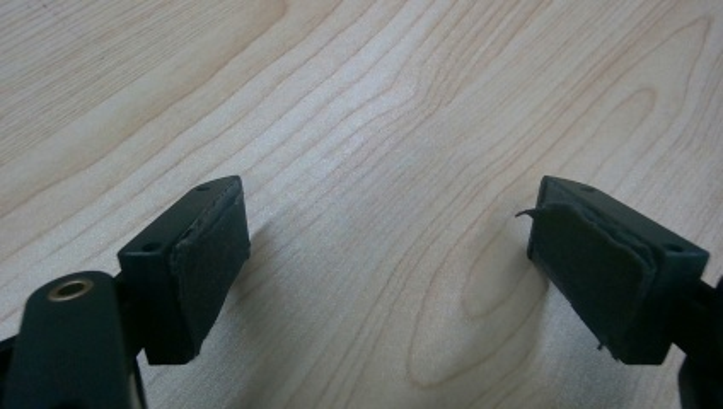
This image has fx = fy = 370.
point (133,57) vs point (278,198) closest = point (278,198)
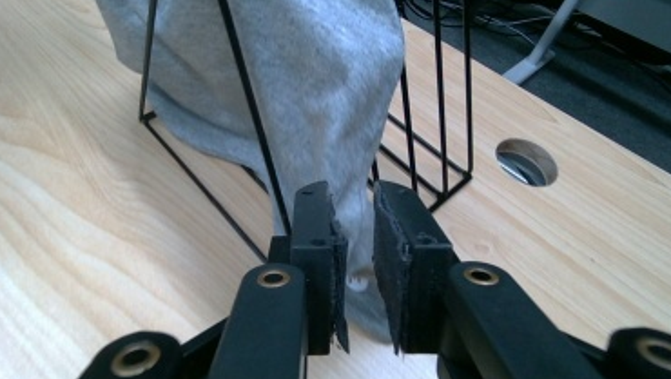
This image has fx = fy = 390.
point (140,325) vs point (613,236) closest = point (140,325)
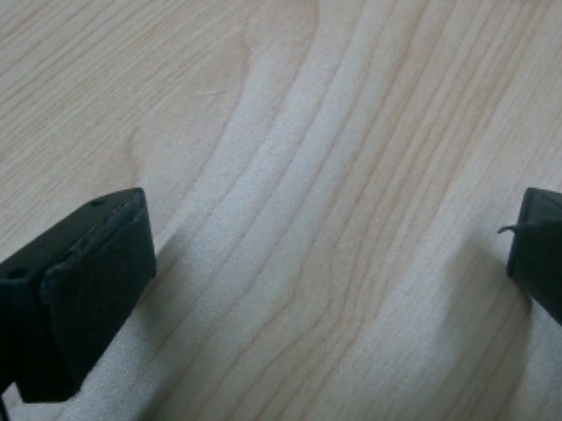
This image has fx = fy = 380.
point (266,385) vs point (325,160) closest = point (266,385)
